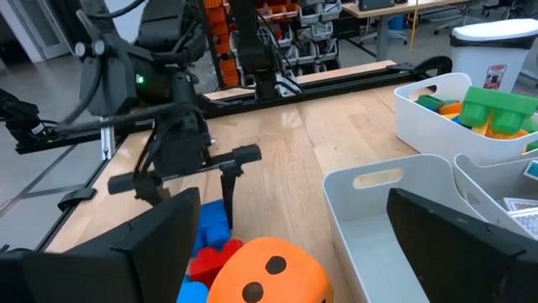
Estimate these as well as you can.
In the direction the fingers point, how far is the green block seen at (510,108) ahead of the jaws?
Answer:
Roughly 204 mm
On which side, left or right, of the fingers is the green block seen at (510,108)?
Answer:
Right
